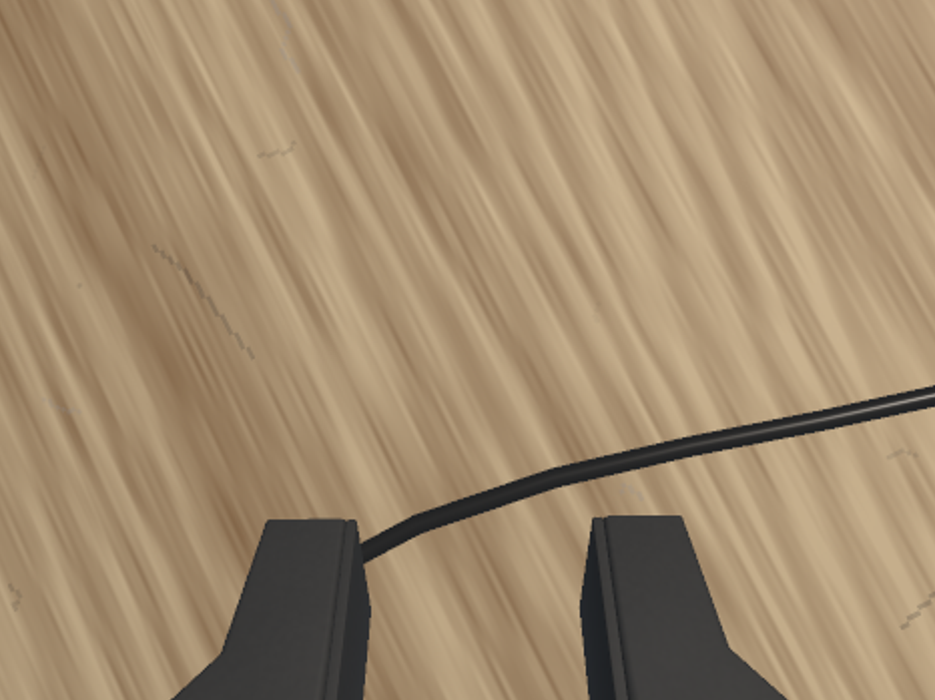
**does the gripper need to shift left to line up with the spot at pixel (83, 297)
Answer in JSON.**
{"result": true}

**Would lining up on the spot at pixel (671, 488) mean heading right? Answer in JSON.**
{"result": true}

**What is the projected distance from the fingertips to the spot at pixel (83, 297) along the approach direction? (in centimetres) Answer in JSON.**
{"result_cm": 4.8}

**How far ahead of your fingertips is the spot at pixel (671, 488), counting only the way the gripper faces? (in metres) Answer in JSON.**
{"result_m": 0.021}

